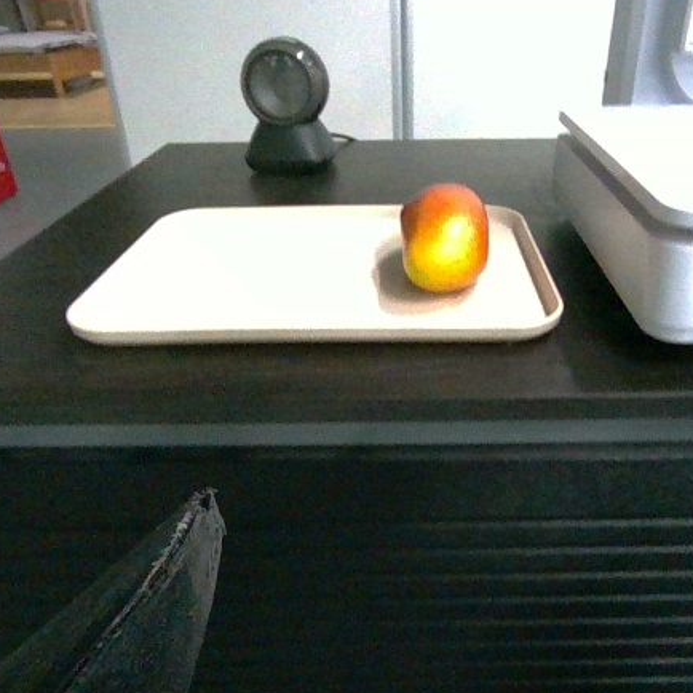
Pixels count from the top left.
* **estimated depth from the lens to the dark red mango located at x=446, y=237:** 402 millimeters
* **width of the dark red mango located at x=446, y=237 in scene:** 57 millimeters
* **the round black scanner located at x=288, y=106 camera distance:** 681 millimeters
